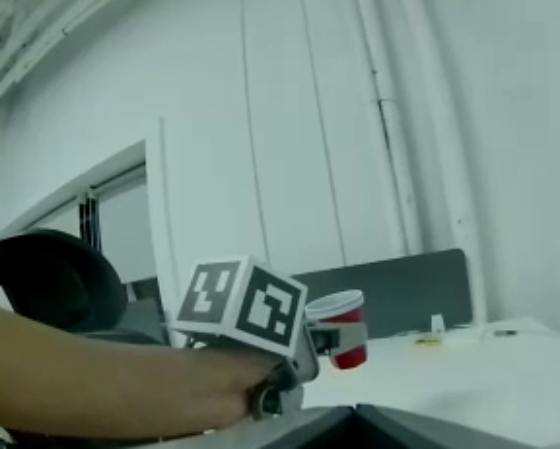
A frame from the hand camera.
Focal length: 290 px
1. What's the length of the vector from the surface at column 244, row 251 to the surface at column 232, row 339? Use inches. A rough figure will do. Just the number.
40
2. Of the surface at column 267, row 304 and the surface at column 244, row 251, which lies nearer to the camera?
surface at column 267, row 304
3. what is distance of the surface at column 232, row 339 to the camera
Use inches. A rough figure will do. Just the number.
8
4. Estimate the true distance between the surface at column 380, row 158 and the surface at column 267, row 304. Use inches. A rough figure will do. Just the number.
33
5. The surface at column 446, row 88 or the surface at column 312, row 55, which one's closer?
surface at column 446, row 88
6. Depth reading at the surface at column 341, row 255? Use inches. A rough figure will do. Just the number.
42
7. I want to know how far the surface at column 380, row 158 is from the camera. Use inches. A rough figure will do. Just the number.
37
